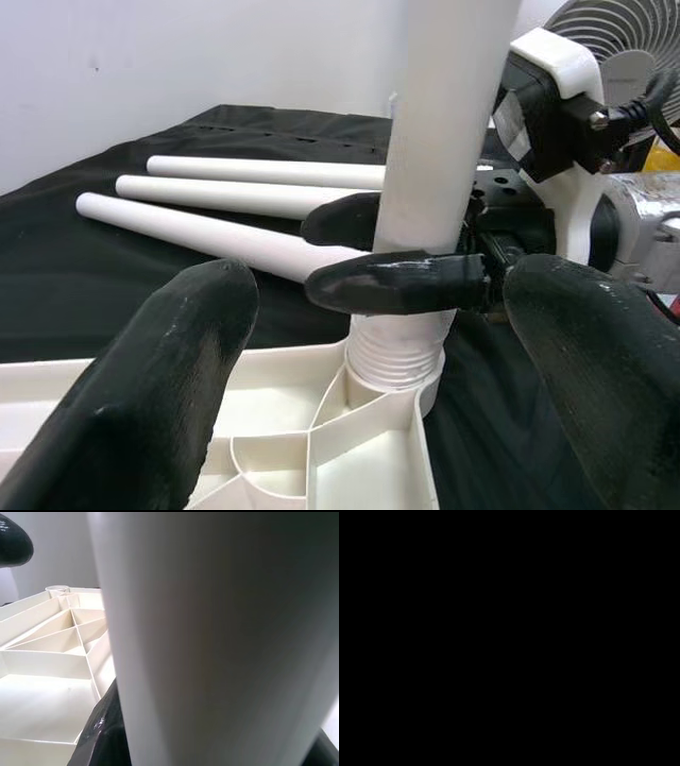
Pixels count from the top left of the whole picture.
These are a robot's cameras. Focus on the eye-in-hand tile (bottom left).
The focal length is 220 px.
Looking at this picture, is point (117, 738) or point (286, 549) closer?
point (286, 549)

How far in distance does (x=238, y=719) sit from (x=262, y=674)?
0.044 ft

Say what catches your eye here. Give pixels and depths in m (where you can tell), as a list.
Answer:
- leg (211, 639): 0.046 m
- ribs (48, 644)

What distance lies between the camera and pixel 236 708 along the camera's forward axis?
52 millimetres

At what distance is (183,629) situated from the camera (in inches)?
1.82

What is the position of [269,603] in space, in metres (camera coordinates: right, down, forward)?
(0.020, -0.007, 0.043)

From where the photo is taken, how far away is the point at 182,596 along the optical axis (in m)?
0.044

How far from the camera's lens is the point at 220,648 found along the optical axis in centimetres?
4.7

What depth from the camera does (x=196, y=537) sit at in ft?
0.132

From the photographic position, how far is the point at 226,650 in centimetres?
4.7

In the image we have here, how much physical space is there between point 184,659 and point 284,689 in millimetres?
26

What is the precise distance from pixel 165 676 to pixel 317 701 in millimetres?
45

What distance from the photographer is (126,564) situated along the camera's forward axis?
48 mm

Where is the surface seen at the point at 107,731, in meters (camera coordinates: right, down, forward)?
(-0.017, 0.026, 0.059)

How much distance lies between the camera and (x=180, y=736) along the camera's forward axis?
0.189 feet
